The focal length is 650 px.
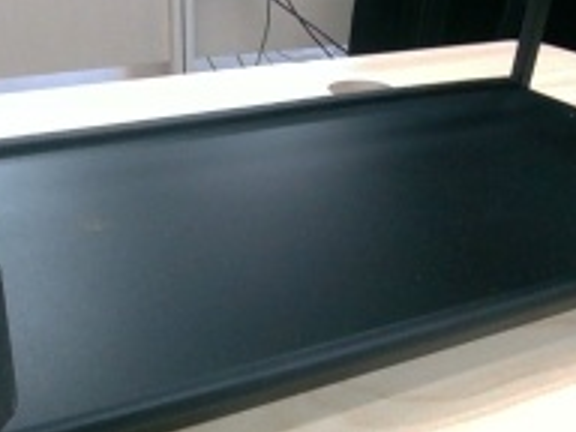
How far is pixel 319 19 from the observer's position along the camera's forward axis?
1.704m

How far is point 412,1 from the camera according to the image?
1.454 m

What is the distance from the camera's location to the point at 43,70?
57.19 inches

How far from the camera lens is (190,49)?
1.571 meters

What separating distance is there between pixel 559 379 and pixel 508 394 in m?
0.021

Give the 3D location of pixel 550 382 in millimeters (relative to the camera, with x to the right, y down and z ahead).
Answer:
(89, 57, 224)

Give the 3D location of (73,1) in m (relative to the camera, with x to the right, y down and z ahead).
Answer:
(-0.470, -0.469, 1.418)

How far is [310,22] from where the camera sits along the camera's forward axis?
5.554 feet

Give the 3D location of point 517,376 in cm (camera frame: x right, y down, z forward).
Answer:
(7.9, 5.6, 22.6)

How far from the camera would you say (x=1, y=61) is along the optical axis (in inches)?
55.40

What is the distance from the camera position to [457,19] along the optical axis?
4.733 feet

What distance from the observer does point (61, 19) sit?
4.671 ft

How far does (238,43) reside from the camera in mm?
1638
